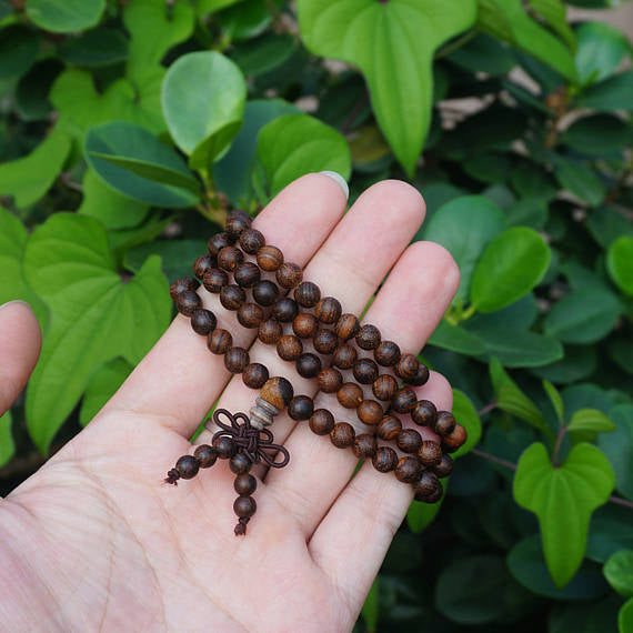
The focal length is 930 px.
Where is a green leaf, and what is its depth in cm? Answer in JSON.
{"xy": [84, 313], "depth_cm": 26.9}
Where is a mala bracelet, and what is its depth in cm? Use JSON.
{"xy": [308, 367], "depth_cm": 26.2}
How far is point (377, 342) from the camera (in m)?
0.262
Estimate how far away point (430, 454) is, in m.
0.255
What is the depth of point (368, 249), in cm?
26.8
